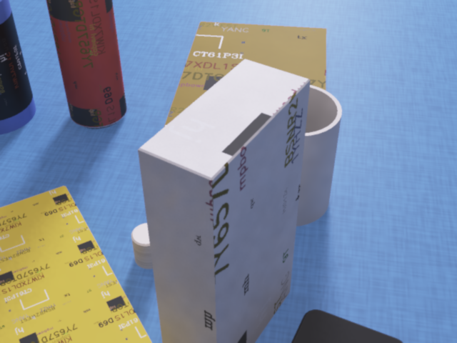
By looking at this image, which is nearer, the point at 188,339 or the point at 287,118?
the point at 287,118

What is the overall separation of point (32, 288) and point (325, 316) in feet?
0.636

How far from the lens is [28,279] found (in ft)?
1.360

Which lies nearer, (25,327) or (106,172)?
(25,327)

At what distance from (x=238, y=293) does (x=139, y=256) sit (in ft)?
0.398

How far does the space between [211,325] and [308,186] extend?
158 millimetres

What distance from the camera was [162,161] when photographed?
26.5cm

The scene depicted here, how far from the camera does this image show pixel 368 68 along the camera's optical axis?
0.645 m

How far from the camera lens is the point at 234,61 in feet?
2.086

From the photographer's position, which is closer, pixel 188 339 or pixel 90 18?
pixel 188 339

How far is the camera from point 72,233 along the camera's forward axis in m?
0.447

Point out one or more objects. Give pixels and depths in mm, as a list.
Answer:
- box [226, 205]: 276 mm

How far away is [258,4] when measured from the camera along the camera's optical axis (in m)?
0.761

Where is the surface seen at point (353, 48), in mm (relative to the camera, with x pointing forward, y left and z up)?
(677, -138, 135)

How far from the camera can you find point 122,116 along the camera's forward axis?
1.878ft

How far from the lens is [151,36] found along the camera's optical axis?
701mm

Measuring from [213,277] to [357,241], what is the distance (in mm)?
194

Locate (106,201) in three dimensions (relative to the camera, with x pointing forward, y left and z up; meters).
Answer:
(0.494, 0.098, -0.024)
